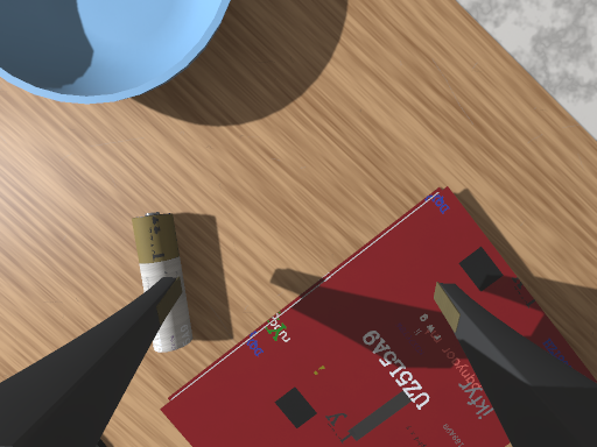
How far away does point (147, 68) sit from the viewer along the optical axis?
145 mm

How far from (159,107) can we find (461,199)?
15.9cm

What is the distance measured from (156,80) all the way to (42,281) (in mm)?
124

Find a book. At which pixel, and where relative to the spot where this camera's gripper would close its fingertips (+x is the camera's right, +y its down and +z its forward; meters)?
[371, 349], offset (0.033, 0.036, 0.023)

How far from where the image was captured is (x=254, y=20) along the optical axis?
151 millimetres

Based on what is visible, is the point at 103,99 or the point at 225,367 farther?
the point at 225,367

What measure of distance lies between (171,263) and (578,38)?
22.5 centimetres

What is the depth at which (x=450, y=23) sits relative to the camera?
15.0 centimetres

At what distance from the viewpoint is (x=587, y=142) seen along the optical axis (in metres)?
0.153

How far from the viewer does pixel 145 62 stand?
0.148 metres

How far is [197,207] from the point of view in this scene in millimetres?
159

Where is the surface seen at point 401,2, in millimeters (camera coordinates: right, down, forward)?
(50, -107, 149)

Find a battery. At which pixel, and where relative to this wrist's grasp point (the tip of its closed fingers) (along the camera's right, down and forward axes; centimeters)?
(157, 265), offset (-6.8, -0.7, 1.3)

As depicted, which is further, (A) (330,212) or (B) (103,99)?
(A) (330,212)

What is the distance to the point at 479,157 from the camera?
0.155 metres

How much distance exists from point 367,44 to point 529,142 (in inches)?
3.69

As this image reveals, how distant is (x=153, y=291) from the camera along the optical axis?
0.118m

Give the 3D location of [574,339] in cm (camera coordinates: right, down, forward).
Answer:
(14.3, 6.0, 16.1)
